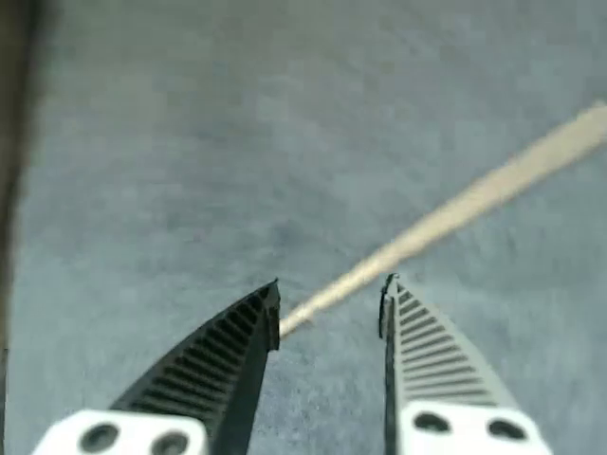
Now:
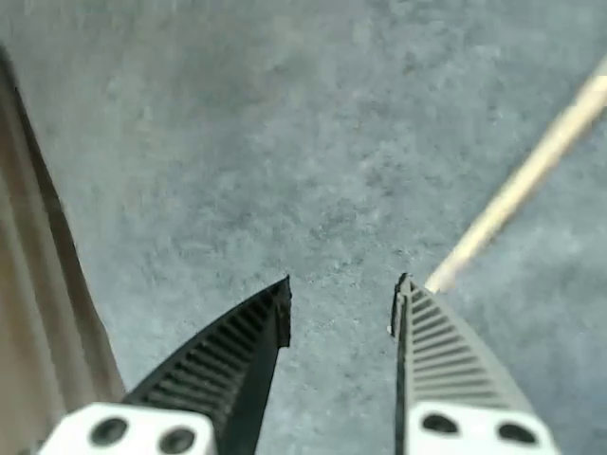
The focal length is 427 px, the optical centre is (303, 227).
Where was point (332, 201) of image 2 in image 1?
[247, 228]
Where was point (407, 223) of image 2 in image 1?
[291, 261]
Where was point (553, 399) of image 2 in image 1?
[342, 418]
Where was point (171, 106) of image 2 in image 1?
[157, 114]
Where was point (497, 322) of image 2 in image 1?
[325, 351]
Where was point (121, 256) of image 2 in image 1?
[65, 213]
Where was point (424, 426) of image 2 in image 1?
on the gripper
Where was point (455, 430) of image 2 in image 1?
on the gripper
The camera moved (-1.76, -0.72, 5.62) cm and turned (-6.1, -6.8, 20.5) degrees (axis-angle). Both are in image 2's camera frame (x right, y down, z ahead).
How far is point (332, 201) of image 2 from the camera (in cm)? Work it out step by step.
Same point in image 1: (247, 228)
Lens distortion: small
Without the rotation = (247, 228) rotated by (6.1, 6.8, -20.5) degrees = (293, 194)
Shift in x = 293 - 332 = -39 px
Pixels from centre = 293 - 303 = -10 px
Depth = (focal length × move right - pixels from centre × move ahead) / shift = (427 × (-1.76) - (-10) × 5.62) / (-39) = (-751.52 - (-56.2)) / (-39) = -695.32 / (-39) = 17.8 cm
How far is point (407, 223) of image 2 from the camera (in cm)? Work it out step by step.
Same point in image 1: (291, 261)
Lens distortion: small
Without the rotation = (291, 261) rotated by (6.1, 6.8, -20.5) degrees = (345, 209)
Shift in x = 345 - 407 = -62 px
Pixels from centre = 345 - 303 = 42 px
Depth = (focal length × move right - pixels from centre × move ahead) / shift = (427 × (-1.76) - 42 × 5.62) / (-62) = (-751.52 - 236.04) / (-62) = -987.56 / (-62) = 15.9 cm
